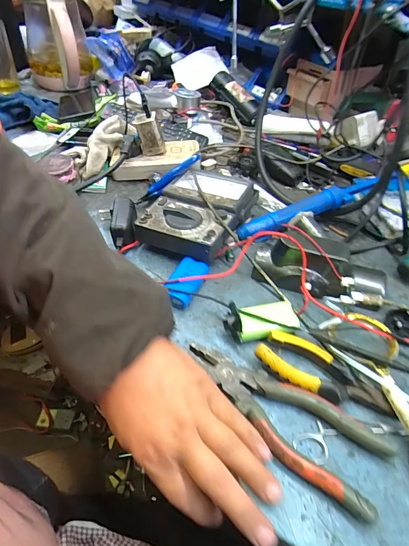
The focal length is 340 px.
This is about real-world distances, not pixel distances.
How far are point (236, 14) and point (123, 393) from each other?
850 millimetres

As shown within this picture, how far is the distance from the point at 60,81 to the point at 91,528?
3.109 ft

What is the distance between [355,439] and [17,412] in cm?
110.1

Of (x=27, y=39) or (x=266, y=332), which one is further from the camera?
(x=27, y=39)

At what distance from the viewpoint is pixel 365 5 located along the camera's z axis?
0.519 meters

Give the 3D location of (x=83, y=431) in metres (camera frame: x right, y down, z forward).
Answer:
(-0.370, 0.484, 1.050)

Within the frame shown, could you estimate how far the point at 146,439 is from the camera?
26.7 centimetres

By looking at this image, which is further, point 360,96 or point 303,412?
point 360,96

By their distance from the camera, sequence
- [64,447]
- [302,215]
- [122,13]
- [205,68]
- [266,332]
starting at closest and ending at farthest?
[266,332]
[302,215]
[205,68]
[64,447]
[122,13]

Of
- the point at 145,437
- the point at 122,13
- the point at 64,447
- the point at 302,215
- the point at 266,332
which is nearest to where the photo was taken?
the point at 145,437

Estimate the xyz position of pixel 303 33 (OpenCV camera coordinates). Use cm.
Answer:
(18.9, -45.8, 65.7)

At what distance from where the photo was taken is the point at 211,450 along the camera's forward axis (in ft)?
0.873

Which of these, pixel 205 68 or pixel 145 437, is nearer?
pixel 145 437

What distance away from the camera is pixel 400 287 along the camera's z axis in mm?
442

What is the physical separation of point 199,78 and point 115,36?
267mm

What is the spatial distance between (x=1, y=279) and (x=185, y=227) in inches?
8.74

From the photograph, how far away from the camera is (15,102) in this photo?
68.0cm

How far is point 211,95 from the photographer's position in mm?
791

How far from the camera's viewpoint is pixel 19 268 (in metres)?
0.262

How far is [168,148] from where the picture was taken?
1.941ft

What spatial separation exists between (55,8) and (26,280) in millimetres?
798

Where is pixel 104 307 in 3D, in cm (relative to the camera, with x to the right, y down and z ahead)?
(-7.6, 2.6, 26.0)

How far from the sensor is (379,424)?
0.307 meters
